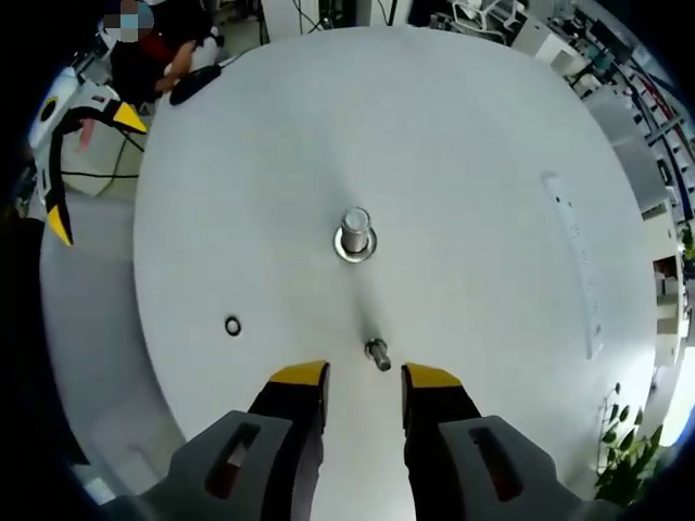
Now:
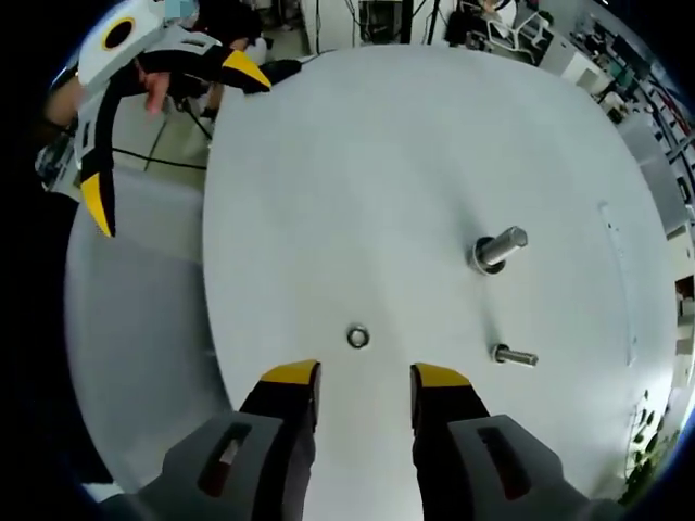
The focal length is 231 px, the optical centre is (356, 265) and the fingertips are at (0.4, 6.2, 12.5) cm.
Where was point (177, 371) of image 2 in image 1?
[123, 362]
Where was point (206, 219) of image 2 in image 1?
[136, 230]
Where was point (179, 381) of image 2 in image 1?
[125, 371]
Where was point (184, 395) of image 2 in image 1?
[129, 382]
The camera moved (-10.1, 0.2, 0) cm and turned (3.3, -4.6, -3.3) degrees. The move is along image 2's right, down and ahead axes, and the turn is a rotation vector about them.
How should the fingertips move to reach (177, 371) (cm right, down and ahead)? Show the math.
In image 1: (123, 362)
Lens distortion: too large to triangulate
Estimated depth ≈ 17.2 cm
Right of the camera ≈ -19.2 cm
Down from the camera ≈ 11.4 cm
Offset = (right, down, depth) - fingertips = (-19.2, 11.4, 17.2) - (0.4, 6.2, 12.5) = (-19.6, 5.2, 4.7) cm
Between the fingers? no
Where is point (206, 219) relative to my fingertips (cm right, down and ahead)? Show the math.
In image 1: (136, 230)
Lens distortion: too large to triangulate
Estimated depth ≈ 22.7 cm
Right of the camera ≈ -17.6 cm
Down from the camera ≈ -5.4 cm
Offset = (right, down, depth) - fingertips = (-17.6, -5.4, 22.7) - (0.4, 6.2, 12.5) = (-18.0, -11.6, 10.2) cm
Between the fingers? no
